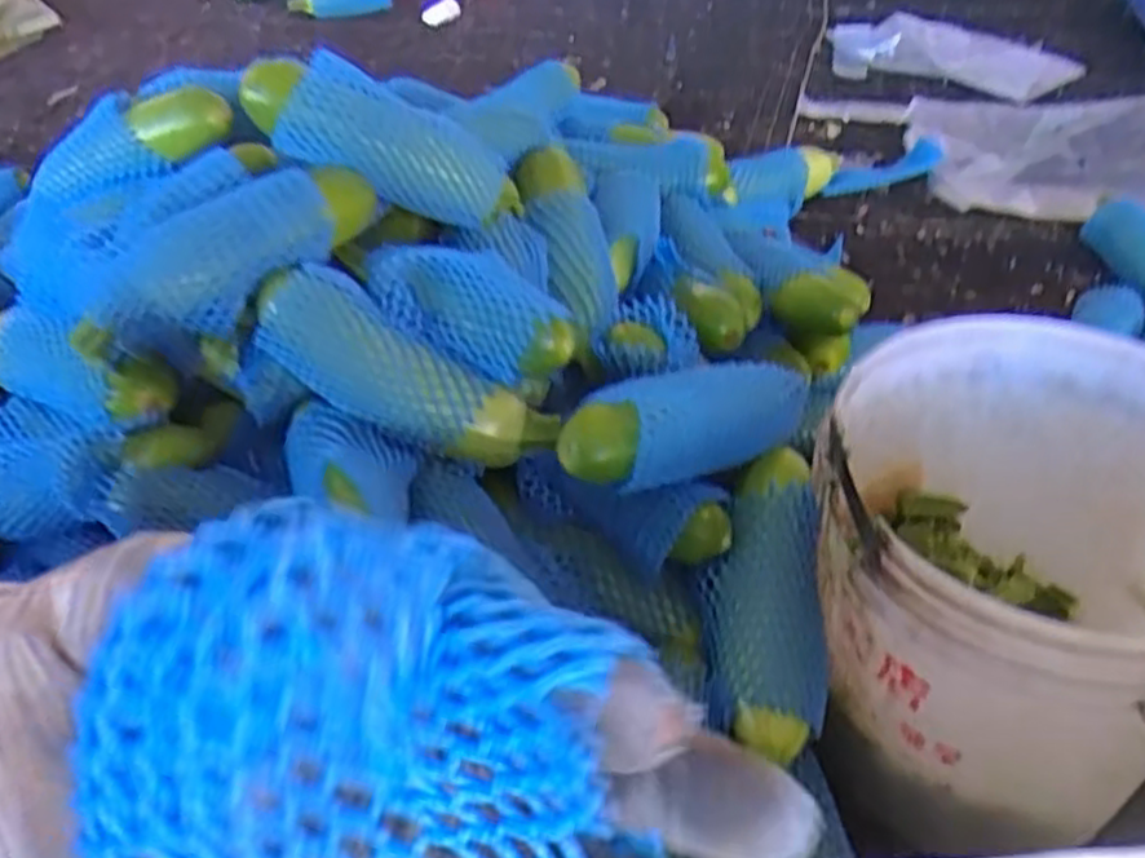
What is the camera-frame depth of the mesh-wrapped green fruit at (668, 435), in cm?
60.6
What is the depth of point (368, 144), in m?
0.654
